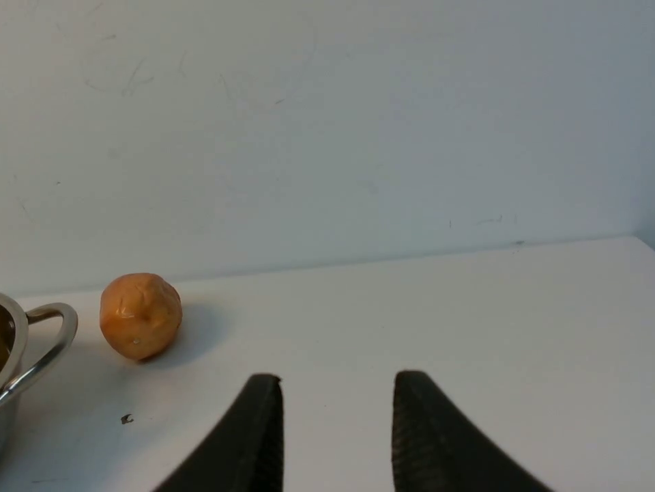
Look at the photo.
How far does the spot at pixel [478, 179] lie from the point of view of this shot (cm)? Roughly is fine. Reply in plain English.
I'd estimate 59 centimetres.
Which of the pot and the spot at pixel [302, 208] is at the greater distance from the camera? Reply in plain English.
The spot at pixel [302, 208] is the farther one.
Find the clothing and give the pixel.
I can't see the clothing here.
